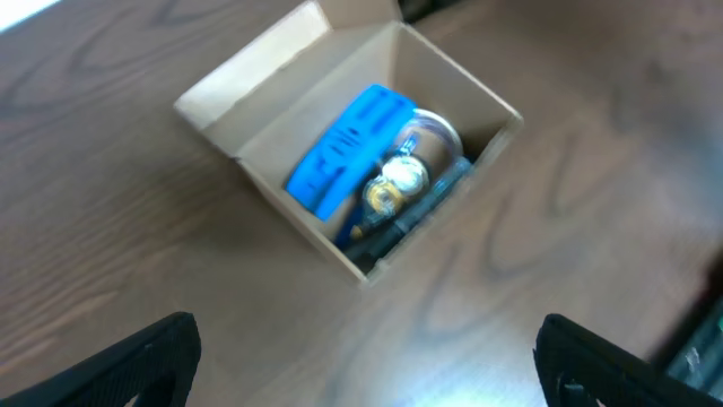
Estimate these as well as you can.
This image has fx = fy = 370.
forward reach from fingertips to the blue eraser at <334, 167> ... 26.3 cm
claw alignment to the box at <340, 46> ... Left: 2.4 cm, up: 5.2 cm
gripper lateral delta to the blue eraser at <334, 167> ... Left: 2.8 cm
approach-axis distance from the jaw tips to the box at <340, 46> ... 33.2 cm
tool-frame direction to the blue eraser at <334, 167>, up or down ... Down
